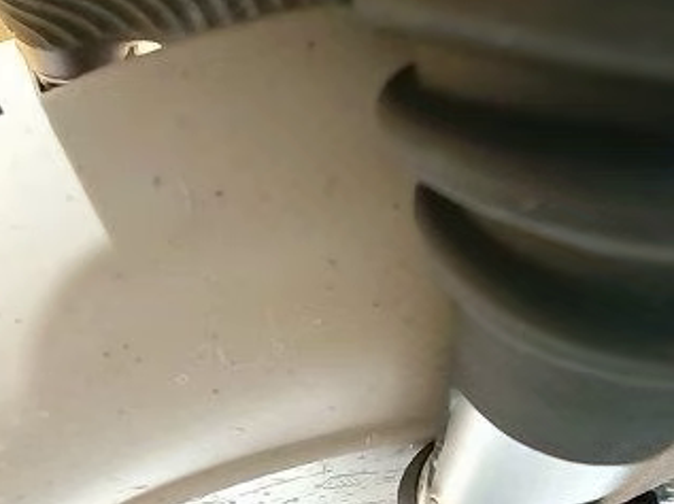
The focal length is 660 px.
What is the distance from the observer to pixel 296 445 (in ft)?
0.275

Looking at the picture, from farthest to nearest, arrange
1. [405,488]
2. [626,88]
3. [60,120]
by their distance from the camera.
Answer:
1. [405,488]
2. [60,120]
3. [626,88]

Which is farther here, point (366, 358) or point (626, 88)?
point (366, 358)

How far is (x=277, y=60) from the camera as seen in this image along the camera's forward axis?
0.074 metres

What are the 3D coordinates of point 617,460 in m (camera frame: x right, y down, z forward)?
(0.032, 0.024, 0.077)

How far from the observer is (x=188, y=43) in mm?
74

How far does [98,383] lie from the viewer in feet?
0.251

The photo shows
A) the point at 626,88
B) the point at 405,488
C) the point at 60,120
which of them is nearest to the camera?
the point at 626,88

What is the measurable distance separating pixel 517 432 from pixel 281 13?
52 millimetres

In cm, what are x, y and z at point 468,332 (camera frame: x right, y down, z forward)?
(1.4, 0.9, 7.4)

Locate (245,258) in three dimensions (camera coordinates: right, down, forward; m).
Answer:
(-0.010, 0.001, 0.075)

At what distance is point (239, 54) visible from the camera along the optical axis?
74mm

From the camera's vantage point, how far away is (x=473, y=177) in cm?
6.3

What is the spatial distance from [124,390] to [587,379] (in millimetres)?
52

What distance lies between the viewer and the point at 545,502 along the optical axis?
0.086 metres

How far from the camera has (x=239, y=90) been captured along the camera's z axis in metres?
0.074

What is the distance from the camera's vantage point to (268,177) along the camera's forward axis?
0.074 metres

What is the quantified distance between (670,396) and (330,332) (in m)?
0.035

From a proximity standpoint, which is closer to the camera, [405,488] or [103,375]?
[103,375]

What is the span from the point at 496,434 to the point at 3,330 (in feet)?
0.198

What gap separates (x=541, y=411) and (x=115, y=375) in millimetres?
49

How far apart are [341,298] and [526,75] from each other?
0.030 metres

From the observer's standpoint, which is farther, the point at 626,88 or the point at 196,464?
the point at 196,464
